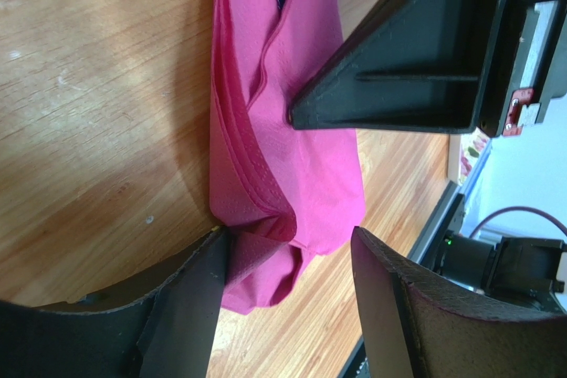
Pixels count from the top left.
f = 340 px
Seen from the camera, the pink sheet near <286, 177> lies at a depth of 17cm.
